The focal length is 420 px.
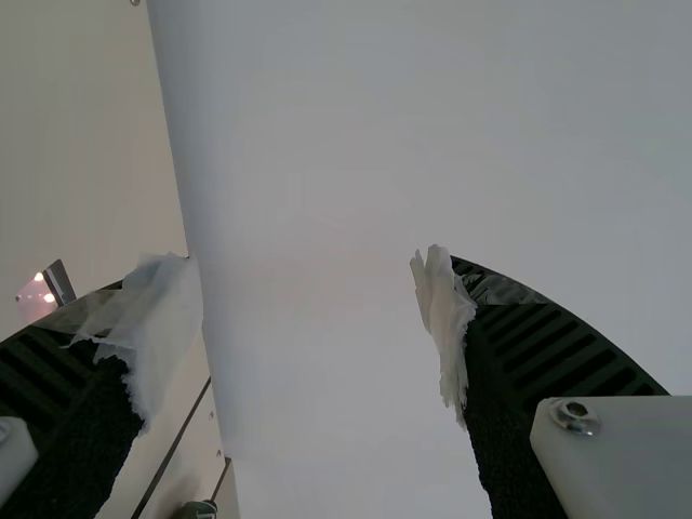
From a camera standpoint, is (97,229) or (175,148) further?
(175,148)

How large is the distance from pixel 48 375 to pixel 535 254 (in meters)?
0.56

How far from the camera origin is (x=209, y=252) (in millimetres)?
677

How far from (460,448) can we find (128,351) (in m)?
0.81

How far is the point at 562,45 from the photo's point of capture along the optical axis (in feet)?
1.40

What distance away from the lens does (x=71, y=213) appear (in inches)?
15.16

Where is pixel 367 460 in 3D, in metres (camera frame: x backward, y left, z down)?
(-0.858, -0.043, 0.424)

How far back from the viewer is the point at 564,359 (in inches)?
3.22

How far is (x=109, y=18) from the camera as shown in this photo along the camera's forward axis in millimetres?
387

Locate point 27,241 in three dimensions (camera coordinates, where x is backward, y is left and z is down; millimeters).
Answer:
(-343, 262, -9)

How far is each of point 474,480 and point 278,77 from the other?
799mm

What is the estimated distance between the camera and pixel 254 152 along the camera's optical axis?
56.7cm

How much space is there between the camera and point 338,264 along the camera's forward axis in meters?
0.64

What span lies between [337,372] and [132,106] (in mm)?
517

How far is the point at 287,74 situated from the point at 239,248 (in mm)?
280

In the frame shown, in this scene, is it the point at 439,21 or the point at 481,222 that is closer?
the point at 439,21

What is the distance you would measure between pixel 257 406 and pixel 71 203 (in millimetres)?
587

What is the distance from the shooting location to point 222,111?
1.770 ft

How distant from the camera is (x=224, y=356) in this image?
78.3cm

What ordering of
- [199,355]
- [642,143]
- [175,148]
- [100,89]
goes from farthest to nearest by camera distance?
[199,355] > [175,148] > [642,143] > [100,89]

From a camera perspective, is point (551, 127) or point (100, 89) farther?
point (551, 127)

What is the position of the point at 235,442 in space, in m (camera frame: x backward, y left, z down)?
(-0.938, 0.248, 0.425)

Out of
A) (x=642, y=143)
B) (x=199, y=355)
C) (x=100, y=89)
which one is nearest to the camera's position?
(x=100, y=89)
